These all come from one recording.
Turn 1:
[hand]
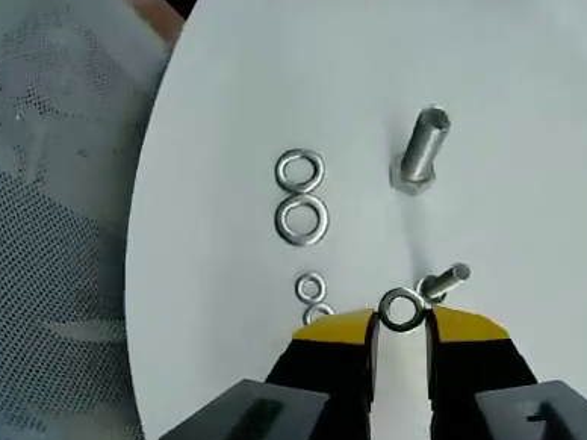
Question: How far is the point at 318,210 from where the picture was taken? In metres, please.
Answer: approximately 0.214 m

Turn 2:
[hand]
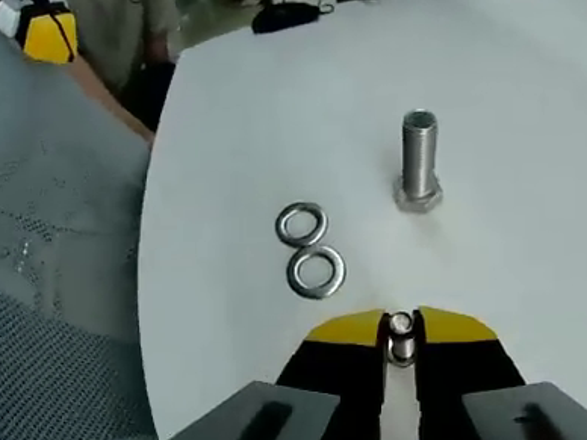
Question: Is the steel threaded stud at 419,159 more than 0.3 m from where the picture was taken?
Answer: no

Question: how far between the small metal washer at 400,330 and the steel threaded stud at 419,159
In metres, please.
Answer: approximately 0.099 m

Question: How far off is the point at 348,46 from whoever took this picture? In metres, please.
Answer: approximately 0.359 m

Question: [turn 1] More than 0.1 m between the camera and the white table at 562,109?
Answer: yes

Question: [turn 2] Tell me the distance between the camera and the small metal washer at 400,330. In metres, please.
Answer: approximately 0.110 m

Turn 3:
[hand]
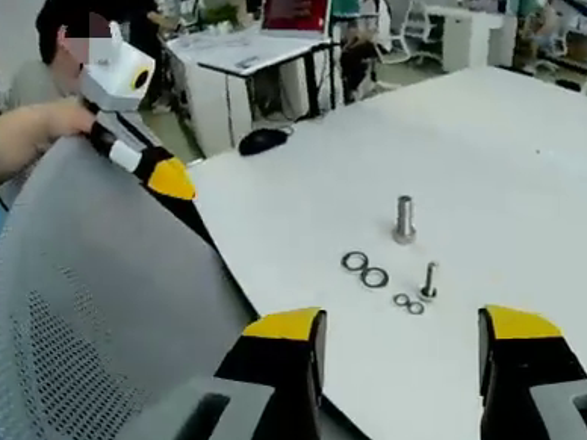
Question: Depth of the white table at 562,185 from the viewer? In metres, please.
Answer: approximately 0.416 m

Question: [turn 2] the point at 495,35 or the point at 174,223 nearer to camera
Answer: the point at 174,223

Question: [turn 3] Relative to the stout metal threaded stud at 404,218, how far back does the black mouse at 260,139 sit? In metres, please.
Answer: approximately 0.289 m

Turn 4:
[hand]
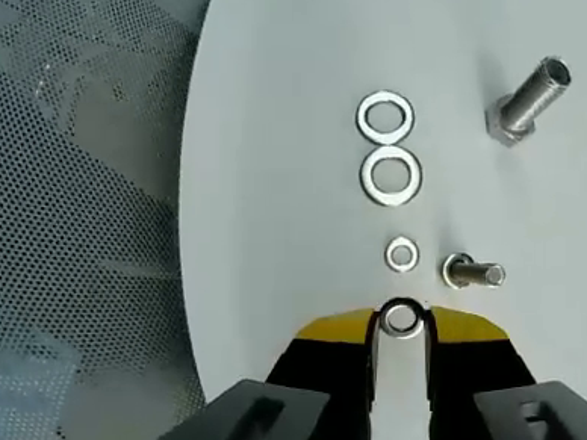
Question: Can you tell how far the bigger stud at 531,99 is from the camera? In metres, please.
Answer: approximately 0.118 m

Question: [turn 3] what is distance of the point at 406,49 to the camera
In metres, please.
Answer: approximately 2.492 m

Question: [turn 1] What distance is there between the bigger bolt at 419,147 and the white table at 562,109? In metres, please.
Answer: approximately 0.211 m

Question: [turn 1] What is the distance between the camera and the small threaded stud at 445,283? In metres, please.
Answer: approximately 0.151 m

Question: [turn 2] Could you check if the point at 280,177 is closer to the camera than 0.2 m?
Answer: no

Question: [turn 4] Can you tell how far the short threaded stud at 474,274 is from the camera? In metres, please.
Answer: approximately 0.122 m

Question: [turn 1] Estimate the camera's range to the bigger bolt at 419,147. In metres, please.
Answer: approximately 0.175 m

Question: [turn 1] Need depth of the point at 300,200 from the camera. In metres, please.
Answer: approximately 0.219 m

